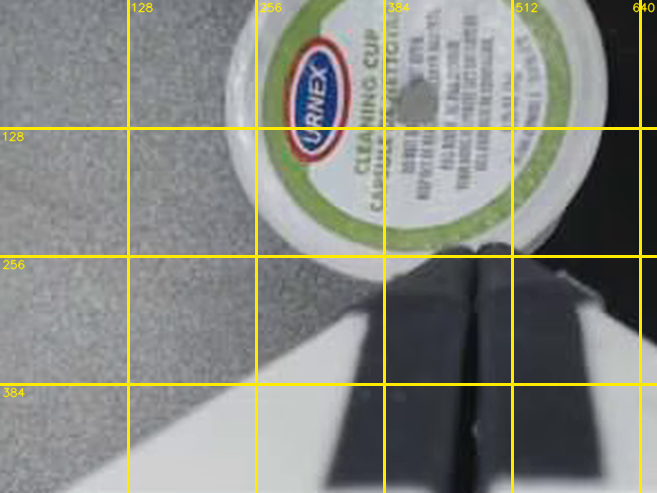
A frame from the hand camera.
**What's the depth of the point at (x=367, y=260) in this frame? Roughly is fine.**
18 centimetres.

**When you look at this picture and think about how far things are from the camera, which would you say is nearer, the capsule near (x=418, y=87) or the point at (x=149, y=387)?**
The capsule near (x=418, y=87).

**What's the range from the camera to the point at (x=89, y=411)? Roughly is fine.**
23 centimetres.

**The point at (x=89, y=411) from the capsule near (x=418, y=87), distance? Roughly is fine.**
8 centimetres.

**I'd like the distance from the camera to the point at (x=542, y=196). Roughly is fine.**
18 centimetres.

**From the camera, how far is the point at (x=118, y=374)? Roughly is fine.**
23 centimetres.

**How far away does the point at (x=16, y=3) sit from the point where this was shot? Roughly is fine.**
24 centimetres.

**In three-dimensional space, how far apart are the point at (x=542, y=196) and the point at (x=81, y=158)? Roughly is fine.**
9 centimetres.

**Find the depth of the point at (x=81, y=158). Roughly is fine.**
24 centimetres.

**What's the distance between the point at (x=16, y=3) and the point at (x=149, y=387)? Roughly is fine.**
7 centimetres.

